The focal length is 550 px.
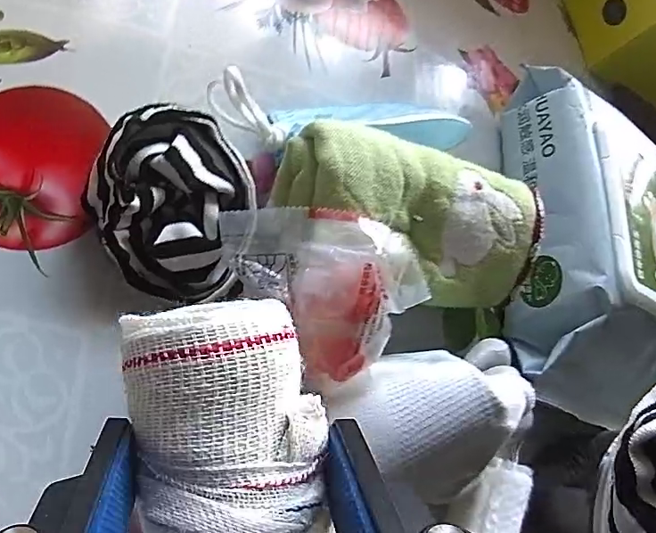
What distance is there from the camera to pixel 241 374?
10.3 centimetres

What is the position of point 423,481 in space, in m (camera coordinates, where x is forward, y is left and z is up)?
(0.175, -0.035, -0.072)

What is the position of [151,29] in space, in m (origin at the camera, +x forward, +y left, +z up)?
(0.212, 0.072, 0.104)

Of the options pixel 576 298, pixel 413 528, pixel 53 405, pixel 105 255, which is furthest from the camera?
pixel 576 298

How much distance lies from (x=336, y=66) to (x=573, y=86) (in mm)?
123

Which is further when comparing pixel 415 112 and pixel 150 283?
pixel 415 112

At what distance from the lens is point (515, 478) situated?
0.682ft

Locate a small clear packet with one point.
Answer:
[337,304]

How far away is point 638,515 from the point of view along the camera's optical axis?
9.8cm

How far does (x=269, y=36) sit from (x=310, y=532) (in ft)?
0.698

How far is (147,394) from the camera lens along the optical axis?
3.99 inches

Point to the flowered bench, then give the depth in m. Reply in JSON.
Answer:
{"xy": [16, 340], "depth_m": 0.158}

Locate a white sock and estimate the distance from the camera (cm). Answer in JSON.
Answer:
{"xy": [417, 420], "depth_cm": 17.0}

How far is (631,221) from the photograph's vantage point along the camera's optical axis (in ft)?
0.745

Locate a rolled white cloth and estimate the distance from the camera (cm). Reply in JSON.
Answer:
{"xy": [221, 464], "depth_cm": 9.9}

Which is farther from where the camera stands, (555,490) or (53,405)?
(555,490)

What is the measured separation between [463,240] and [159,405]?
141mm

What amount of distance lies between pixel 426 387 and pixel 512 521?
0.280ft

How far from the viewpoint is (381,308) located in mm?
173

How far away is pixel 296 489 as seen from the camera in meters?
0.104

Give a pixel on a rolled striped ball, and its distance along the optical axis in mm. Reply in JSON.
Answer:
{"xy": [168, 206], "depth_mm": 175}

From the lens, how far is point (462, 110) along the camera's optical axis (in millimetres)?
288
